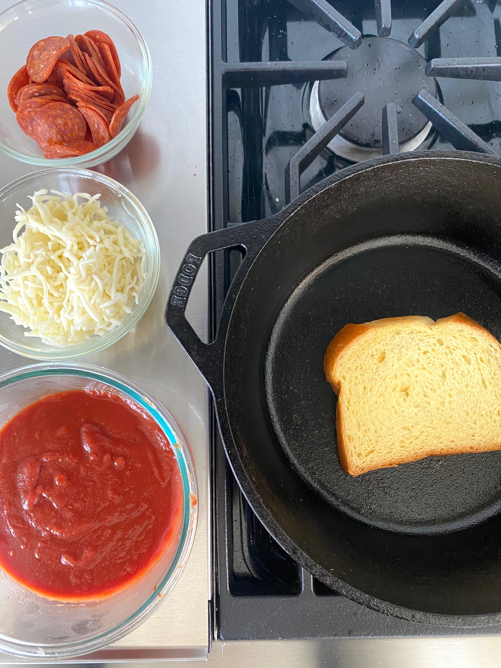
Which has more distance from the camera: the skillet handle at (188, 280) or the stove burner cap at (379, 89)? The stove burner cap
How far is the handle hole at (219, 287) from where the picture was taken? (in m) A rough figure will do. Approx. 0.43 m
depth check: the surface at (34, 288) vs the surface at (418, 131), which is farther The surface at (418, 131)
What depth would a depth sensor at the camera report for the pepperoni slice at (67, 149)? (in m) A rough figure will do. Approx. 0.41 m
depth from camera for the surface at (112, 85)
(in m) A rough figure will do. Approx. 0.41 m
how far the handle hole at (219, 287) from the pepperoni slice at (67, 149)
(in m) A rough figure will do. Approx. 0.14 m
Could you estimate how far the surface at (482, 299) is from the camera? (in m) A rough figure will do. Approx. 0.46 m
